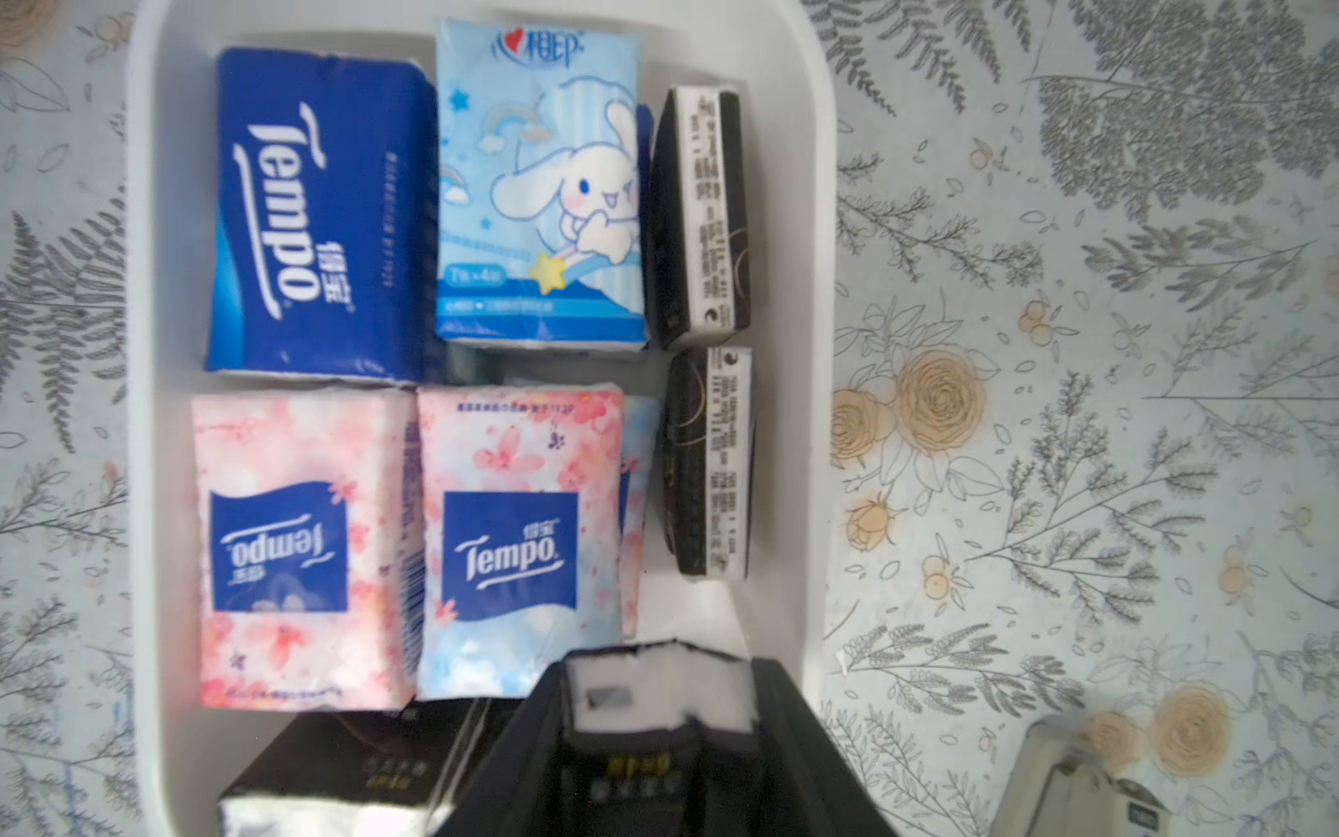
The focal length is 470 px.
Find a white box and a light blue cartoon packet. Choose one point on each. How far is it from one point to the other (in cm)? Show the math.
White box: at (750, 44), depth ≈ 11.9 cm
Light blue cartoon packet: at (537, 88), depth ≈ 11.1 cm
Gap across the image ≈ 5.4 cm
Depth gap = 11.9 − 11.1 = 0.8 cm
Straight-line distance = √(gap across the image² + depth gap²) = √(5.4² + 0.8²) = 5.5 cm
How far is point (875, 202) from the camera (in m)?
0.19
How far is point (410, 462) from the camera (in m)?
0.12
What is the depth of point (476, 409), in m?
0.12
